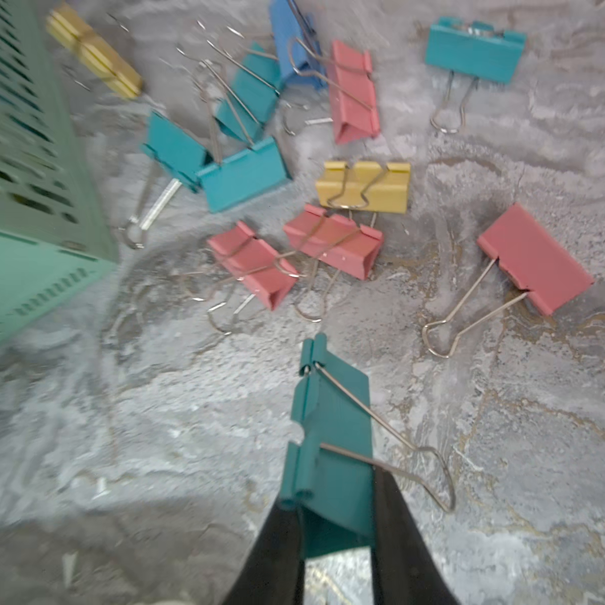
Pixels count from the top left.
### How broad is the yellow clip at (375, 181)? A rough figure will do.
28 mm.

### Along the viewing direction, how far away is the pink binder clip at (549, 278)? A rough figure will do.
168 mm.

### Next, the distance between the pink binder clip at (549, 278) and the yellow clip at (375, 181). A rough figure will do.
101 mm.

